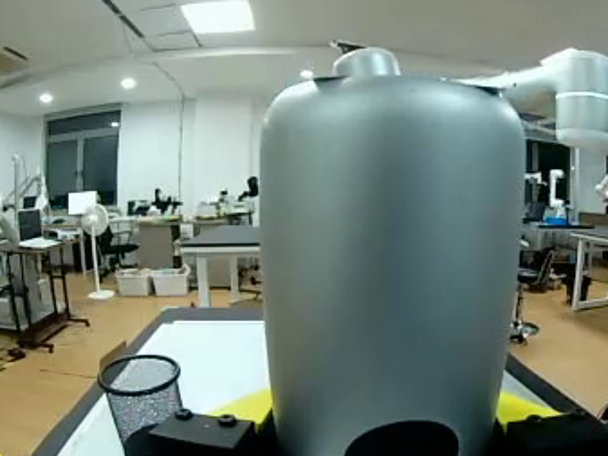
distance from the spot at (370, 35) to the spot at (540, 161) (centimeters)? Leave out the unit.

313.5

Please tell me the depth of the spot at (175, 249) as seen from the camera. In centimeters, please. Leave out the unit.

419.8

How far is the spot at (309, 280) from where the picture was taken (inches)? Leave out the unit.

2.8

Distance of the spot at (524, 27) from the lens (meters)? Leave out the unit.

2.727

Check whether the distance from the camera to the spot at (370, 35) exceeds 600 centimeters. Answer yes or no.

No

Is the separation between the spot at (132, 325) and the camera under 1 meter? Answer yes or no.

No

